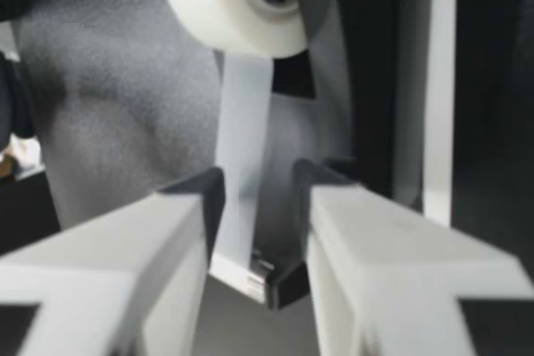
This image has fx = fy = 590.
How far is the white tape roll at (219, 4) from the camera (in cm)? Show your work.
Physical size ≈ 3.3 cm
Edge pixels: (170, 4), (298, 4)
Size in the image = 298 - 170 = 128 px
Depth = focal length * physical size / size in the image = 590 * 3.3 / 128 = 15.2 cm
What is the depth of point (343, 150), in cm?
15.4
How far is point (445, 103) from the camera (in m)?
0.17
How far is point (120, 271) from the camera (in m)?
0.07
